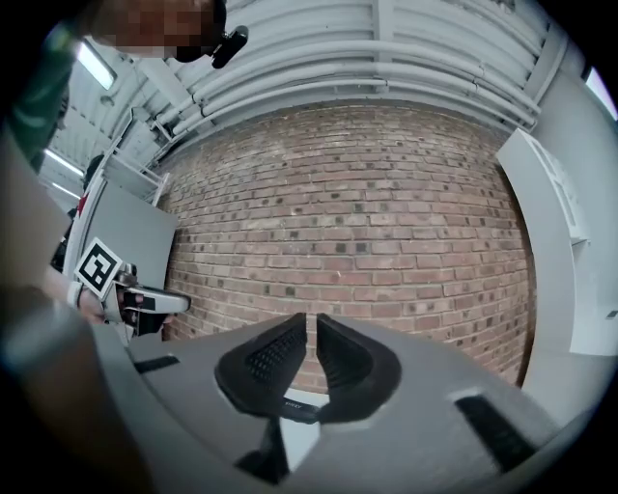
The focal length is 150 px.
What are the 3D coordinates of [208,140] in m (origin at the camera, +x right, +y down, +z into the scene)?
(-1.038, -1.027, 1.099)

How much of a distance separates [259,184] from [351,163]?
1.658 feet

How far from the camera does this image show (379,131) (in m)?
0.702

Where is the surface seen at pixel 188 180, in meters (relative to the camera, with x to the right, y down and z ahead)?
(-1.029, -0.517, 0.953)

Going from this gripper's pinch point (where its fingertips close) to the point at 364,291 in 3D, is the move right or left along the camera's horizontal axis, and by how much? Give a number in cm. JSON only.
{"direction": "right", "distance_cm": 20.4}

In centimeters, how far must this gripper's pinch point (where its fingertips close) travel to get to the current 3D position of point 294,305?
47.8

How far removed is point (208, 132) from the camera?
114.9cm

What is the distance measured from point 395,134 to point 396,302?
2.985ft

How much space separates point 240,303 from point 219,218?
1.593 feet

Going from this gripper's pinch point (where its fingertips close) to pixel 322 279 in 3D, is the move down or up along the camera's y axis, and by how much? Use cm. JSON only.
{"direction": "down", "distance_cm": 9.0}

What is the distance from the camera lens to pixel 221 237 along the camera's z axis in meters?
0.702

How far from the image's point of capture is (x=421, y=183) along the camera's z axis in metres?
0.569

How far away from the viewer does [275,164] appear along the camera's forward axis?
76.7 centimetres

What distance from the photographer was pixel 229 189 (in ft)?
2.594

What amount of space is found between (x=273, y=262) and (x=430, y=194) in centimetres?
78.0

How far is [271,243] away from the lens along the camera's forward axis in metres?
0.632

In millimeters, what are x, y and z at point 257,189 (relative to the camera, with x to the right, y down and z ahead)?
(-294, -288, 739)

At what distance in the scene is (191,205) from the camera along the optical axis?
0.846m

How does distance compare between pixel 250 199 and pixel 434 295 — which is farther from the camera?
pixel 250 199

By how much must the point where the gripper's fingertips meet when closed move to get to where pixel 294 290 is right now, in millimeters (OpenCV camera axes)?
(-62, 140, 451)

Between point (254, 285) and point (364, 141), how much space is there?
0.941 metres

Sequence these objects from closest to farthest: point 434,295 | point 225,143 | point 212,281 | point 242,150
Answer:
point 434,295 → point 212,281 → point 242,150 → point 225,143

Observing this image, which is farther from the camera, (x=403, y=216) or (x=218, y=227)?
(x=218, y=227)

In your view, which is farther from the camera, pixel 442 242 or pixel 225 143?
pixel 225 143

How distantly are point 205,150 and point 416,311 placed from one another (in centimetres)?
188.2

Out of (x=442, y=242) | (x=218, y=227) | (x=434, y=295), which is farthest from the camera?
(x=218, y=227)

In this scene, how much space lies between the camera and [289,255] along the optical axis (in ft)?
1.976
